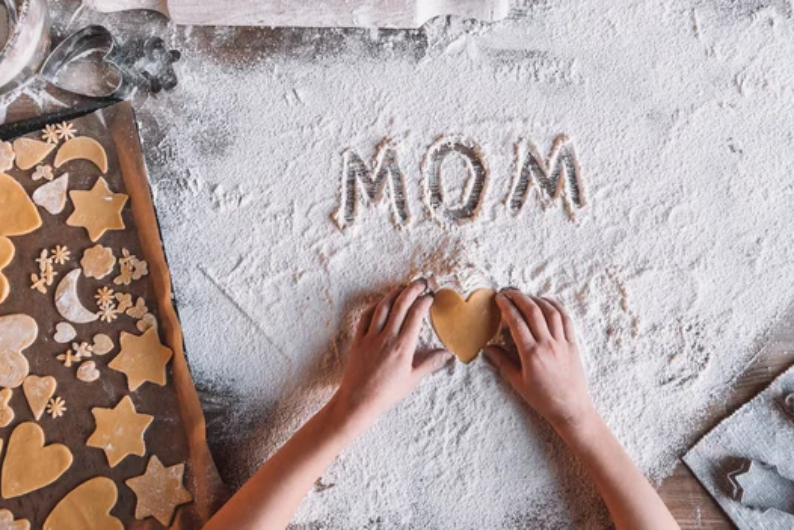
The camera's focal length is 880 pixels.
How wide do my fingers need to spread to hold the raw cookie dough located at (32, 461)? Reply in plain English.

Around 0.076 m, I'd say.

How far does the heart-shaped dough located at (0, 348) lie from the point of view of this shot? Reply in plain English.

About 0.876 m from the camera.

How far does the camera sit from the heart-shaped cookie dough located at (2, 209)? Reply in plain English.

It's about 0.877 m away.

